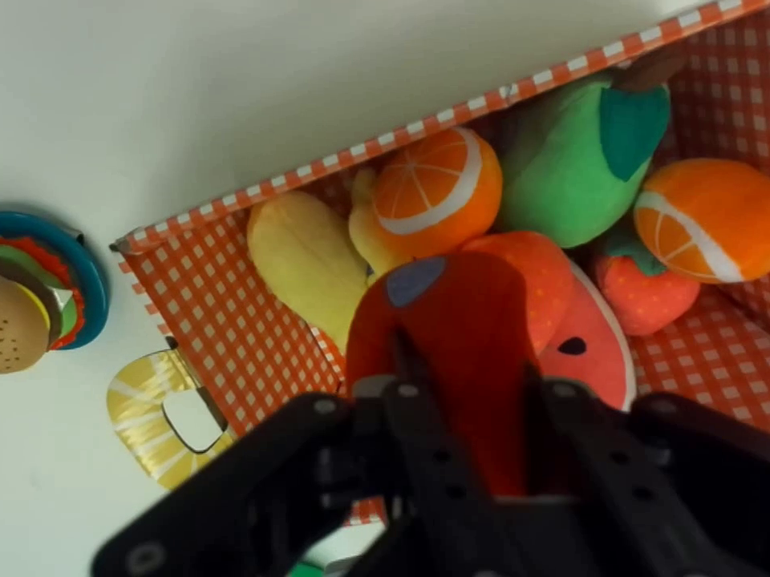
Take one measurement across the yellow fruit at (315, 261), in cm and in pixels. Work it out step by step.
Real size ~ 4.9 cm
Endpoints: (280, 301), (346, 228)
Size in pixels = sqrt((346 - 280)**2 + (301 - 228)**2) = 98 px
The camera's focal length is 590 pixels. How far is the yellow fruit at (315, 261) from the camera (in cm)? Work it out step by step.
Distance = focal length * real size / size in pixels = 590 * 4.9 / 98 = 29.5 cm
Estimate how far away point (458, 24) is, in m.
0.274
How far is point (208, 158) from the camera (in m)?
0.321
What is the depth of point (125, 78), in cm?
30.5
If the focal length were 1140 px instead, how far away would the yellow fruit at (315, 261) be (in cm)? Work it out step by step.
Distance = focal length * real size / size in pixels = 1140 * 4.9 / 98 = 57.0 cm
